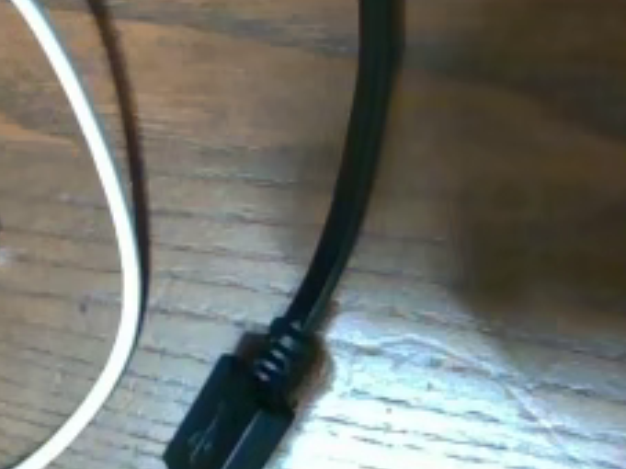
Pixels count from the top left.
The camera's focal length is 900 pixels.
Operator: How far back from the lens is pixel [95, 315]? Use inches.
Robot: approx. 5.8 inches
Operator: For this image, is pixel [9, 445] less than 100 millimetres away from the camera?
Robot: no
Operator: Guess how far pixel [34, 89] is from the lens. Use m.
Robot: approx. 0.145 metres
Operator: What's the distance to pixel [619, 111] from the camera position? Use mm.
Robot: approx. 119 millimetres
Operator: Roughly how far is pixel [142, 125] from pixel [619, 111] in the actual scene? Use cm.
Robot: approx. 6.5 centimetres
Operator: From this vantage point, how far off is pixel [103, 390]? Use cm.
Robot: approx. 14.6 centimetres
